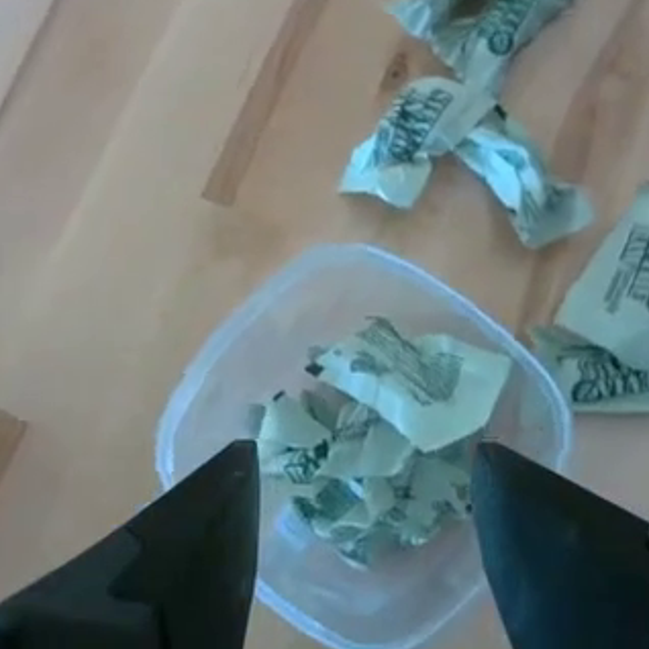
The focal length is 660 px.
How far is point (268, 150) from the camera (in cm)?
23.5
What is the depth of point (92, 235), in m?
0.238
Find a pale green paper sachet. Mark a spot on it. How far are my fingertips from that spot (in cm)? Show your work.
Where the fingertips would meet: at (369, 470), depth: about 11.0 cm
Pale green paper sachet: at (550, 207), depth: about 20.2 cm
Forward = object depth - fingertip depth = 20.2 - 11.0 = 9.2 cm
Right of the fingertips: about 6.4 cm
Down from the fingertips: about -6.4 cm
Total distance = sqrt(forward^2 + right^2 + down^2) = sqrt(9.2^2 + 6.4^2 + (-6.4)^2) = 12.9 cm
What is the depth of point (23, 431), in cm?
22.6
